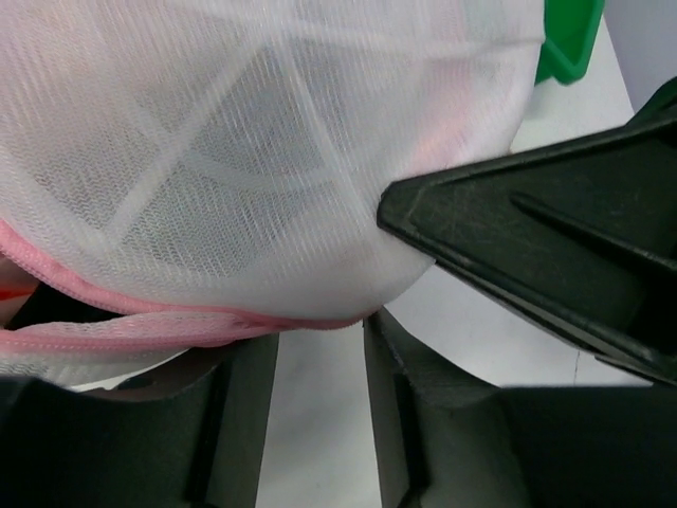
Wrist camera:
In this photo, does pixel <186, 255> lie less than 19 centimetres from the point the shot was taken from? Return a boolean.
True
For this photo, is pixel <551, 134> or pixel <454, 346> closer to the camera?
Pixel <454, 346>
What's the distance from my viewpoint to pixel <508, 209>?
11.0 centimetres
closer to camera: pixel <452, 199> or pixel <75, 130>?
Pixel <75, 130>
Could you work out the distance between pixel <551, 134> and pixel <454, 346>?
23.9 centimetres
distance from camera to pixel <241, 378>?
9.3 centimetres
